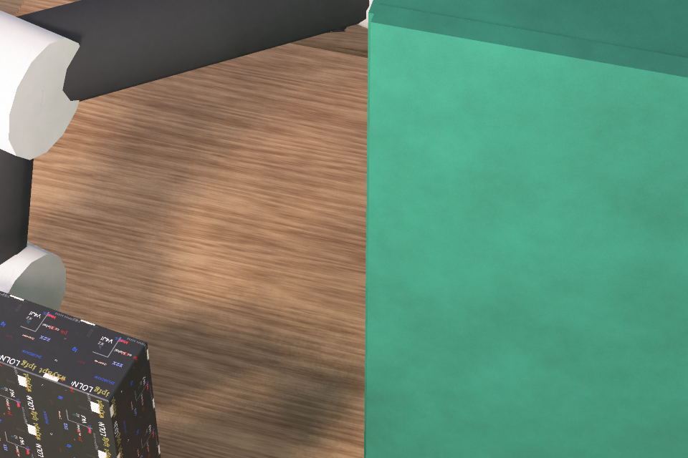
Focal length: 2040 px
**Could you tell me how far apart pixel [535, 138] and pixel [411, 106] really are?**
About 0.08 m.

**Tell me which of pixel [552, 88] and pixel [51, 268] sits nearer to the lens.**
Pretty sure it's pixel [552, 88].

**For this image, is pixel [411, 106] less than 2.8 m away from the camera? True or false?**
true

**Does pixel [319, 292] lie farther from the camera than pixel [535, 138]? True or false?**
true

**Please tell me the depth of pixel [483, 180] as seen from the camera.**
Around 1.26 m.

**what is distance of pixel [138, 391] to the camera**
Approximately 1.44 m.

